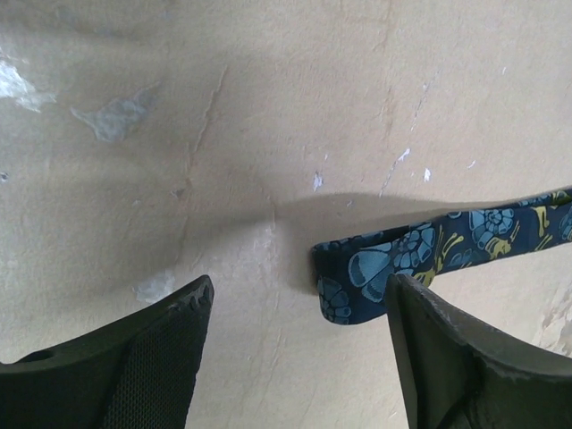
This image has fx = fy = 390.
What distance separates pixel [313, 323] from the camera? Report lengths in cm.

~20.5 cm

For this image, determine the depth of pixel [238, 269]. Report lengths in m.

~0.179 m

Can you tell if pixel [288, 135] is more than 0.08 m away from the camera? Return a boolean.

True

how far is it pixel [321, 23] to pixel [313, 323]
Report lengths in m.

~0.146 m

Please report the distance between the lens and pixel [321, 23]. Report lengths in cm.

~16.5 cm

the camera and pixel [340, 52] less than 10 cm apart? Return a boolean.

False

